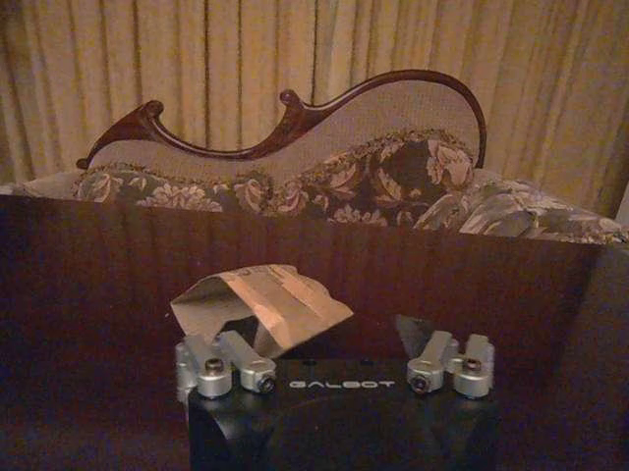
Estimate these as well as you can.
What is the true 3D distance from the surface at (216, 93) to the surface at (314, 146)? 32.4 inches
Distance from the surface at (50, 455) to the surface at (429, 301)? 9.8 inches
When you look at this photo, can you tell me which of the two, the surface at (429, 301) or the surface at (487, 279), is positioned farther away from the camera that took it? the surface at (487, 279)
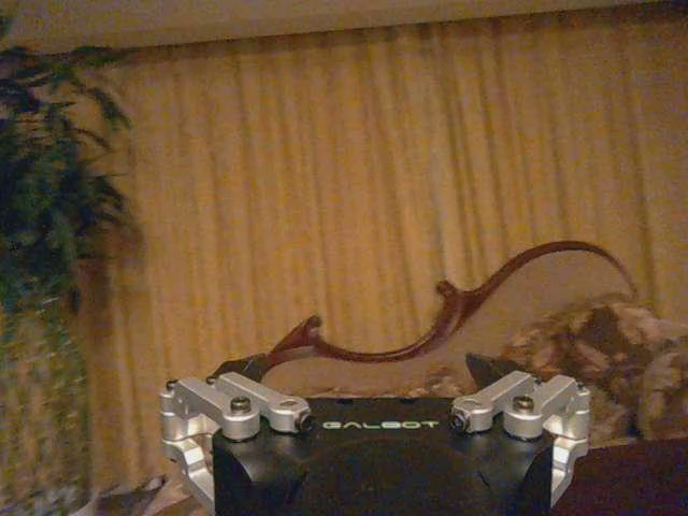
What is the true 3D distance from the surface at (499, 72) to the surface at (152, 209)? 79.5 inches
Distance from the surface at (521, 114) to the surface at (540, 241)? 27.9 inches
